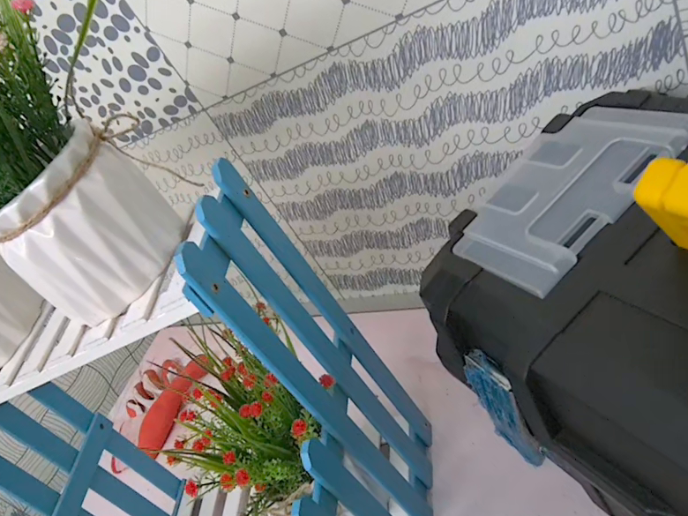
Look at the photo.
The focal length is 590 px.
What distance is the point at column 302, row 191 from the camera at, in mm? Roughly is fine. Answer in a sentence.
The distance between the lens and the point at column 302, row 191 is 640 millimeters.
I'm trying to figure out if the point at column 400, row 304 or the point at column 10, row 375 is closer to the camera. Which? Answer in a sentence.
Of the point at column 400, row 304 and the point at column 10, row 375, nearest the camera position is the point at column 10, row 375.
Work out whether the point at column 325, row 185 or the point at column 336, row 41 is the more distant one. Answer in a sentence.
From the camera's viewpoint, the farther of the point at column 325, row 185 and the point at column 336, row 41 is the point at column 325, row 185.
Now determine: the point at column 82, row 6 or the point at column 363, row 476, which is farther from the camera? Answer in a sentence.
Ranking the point at column 82, row 6 and the point at column 363, row 476 by depth, the farther comes out as the point at column 82, row 6.
